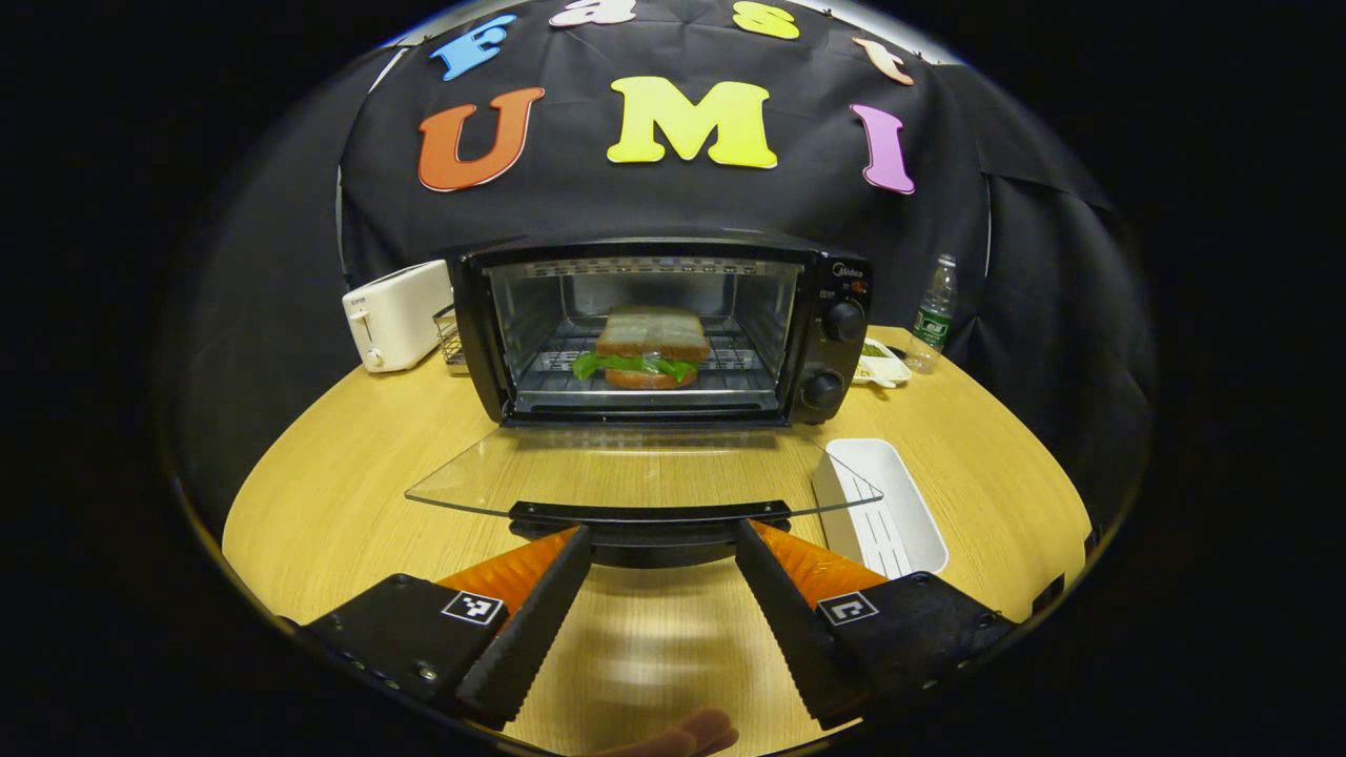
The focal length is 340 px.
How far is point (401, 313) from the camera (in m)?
0.368
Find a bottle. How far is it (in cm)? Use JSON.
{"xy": [937, 303], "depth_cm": 36.2}
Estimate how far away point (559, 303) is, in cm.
42.1
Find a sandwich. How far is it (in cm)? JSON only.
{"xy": [652, 350], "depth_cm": 27.7}
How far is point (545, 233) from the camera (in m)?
0.559
